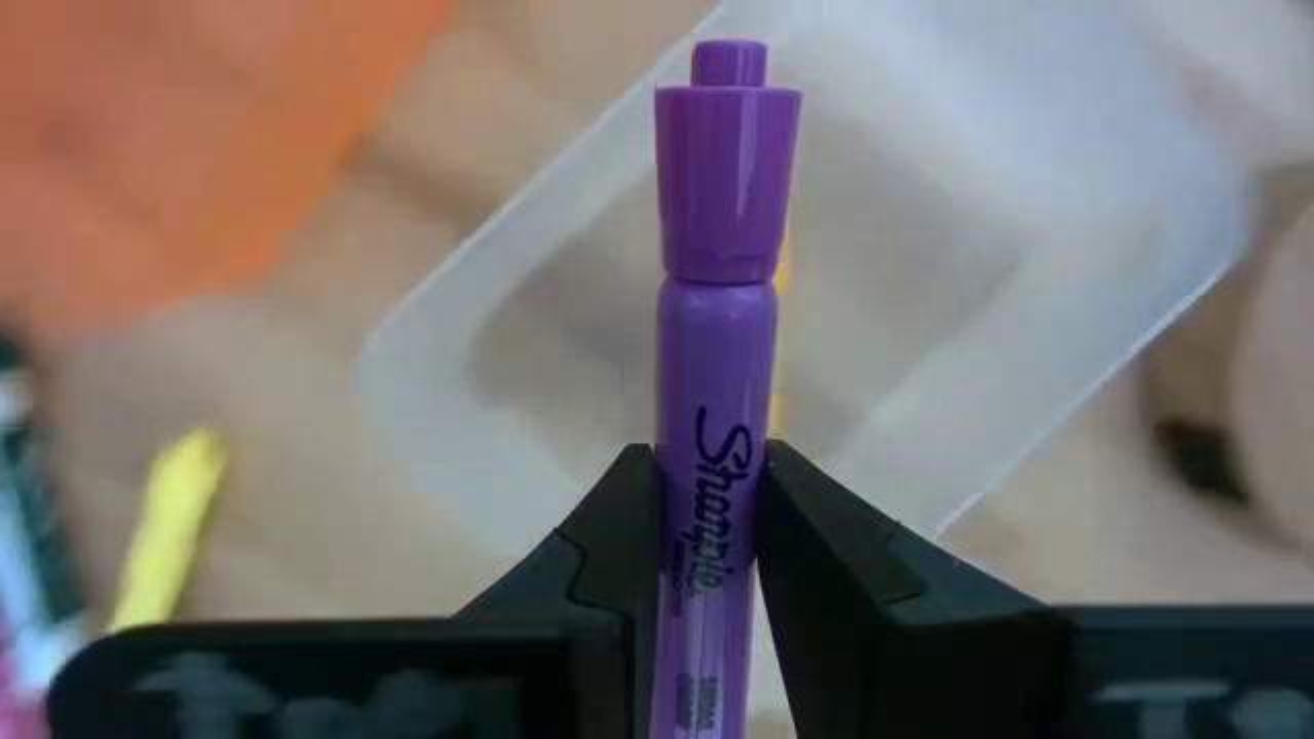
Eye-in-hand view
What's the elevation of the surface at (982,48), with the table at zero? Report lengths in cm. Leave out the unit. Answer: 0.0
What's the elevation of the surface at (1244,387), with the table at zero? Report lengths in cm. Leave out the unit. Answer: 3.1
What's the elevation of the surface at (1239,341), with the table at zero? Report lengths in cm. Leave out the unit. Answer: 3.0
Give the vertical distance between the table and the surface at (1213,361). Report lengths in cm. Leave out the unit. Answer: 2.2
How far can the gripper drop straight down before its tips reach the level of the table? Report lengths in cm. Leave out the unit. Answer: 11.2
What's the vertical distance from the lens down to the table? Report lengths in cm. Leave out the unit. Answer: 21.9
